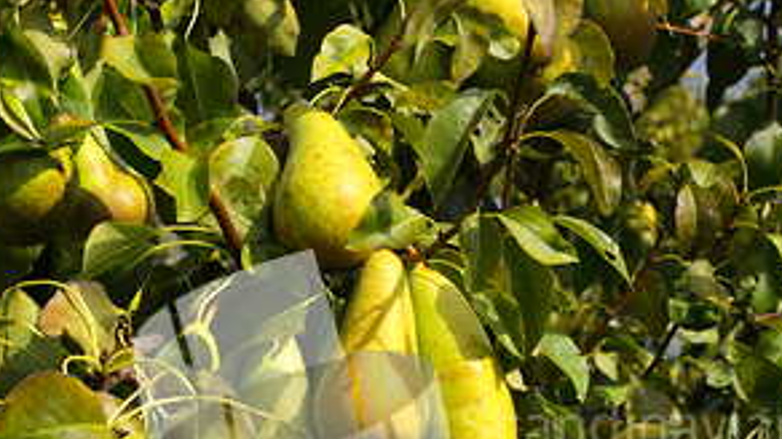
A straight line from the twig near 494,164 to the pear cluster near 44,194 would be 22.6 centimetres long.
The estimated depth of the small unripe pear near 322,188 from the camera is 62.6 centimetres.
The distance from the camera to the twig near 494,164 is 64.3 centimetres.
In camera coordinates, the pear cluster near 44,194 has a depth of 69.3 centimetres.
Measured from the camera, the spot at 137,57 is 65.2 centimetres away.
